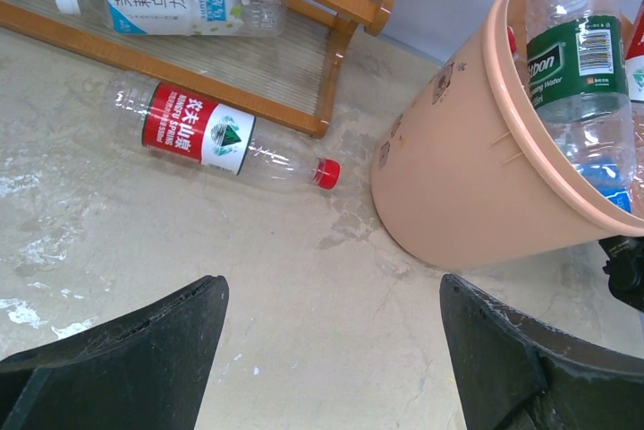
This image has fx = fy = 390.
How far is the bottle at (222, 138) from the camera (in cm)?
35.7
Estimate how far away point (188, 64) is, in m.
0.416
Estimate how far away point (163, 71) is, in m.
0.388
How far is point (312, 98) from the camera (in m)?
0.479
